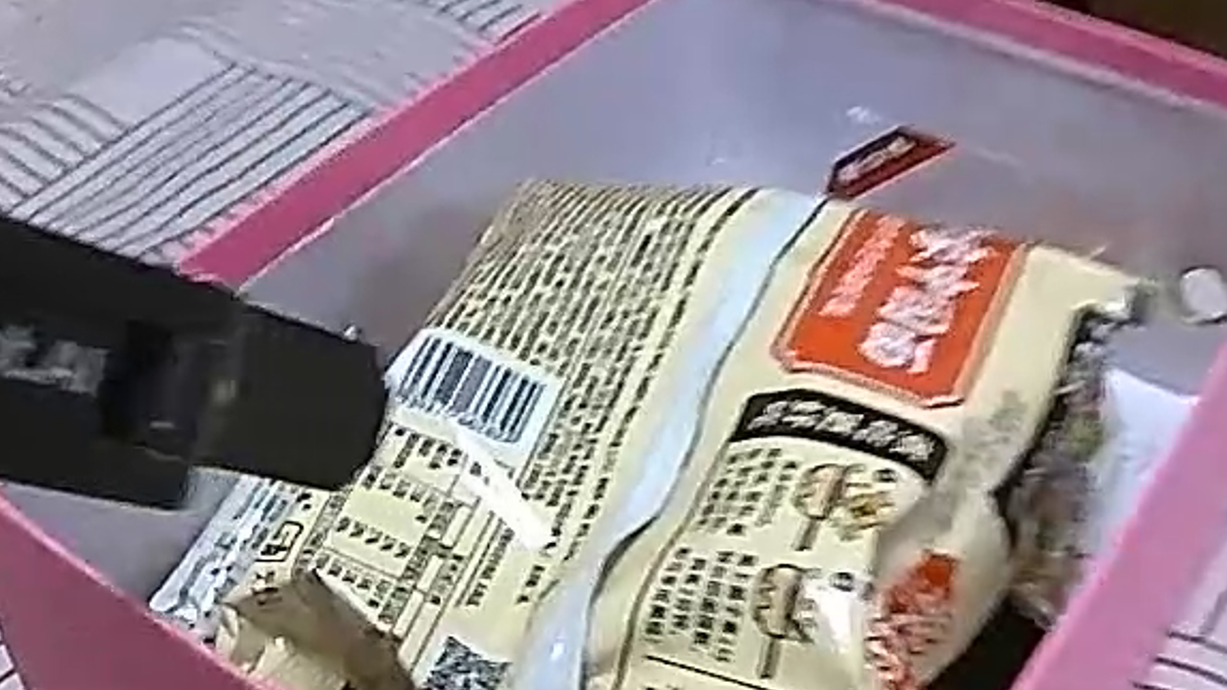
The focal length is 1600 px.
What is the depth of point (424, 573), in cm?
27.7
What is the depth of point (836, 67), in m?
0.474
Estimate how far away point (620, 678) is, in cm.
26.4
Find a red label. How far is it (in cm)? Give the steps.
Pixel: (896, 312)
Edges: (811, 280), (991, 329)
Size in the image = √((991 − 811)² + (329 − 280)²) = 187 px
True size ≈ 3.7 cm
Distance = focal length × true size ÷ size in the image = 1600 × 3.7 ÷ 187 = 31.7 cm
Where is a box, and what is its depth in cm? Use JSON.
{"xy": [742, 52], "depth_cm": 48.6}
